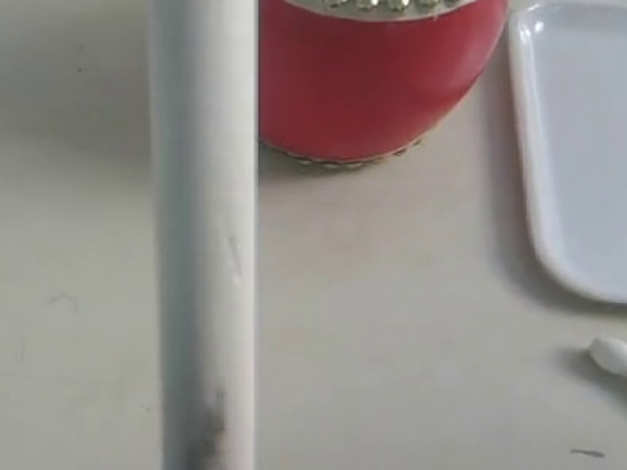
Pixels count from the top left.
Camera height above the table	30.9 centimeters.
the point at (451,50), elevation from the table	7.5 centimeters.
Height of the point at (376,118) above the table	4.5 centimeters.
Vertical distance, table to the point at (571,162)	0.0 centimeters.
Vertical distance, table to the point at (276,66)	6.5 centimeters.
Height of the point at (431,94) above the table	5.3 centimeters.
